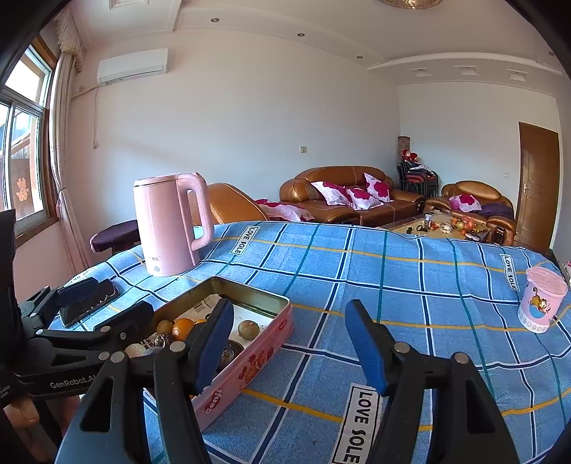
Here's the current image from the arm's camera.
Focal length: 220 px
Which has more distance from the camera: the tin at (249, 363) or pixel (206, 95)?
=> pixel (206, 95)
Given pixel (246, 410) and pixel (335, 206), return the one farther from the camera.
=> pixel (335, 206)
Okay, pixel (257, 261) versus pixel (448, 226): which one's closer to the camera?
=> pixel (257, 261)
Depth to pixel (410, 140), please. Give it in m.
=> 3.52 meters
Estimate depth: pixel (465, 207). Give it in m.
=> 2.31 meters
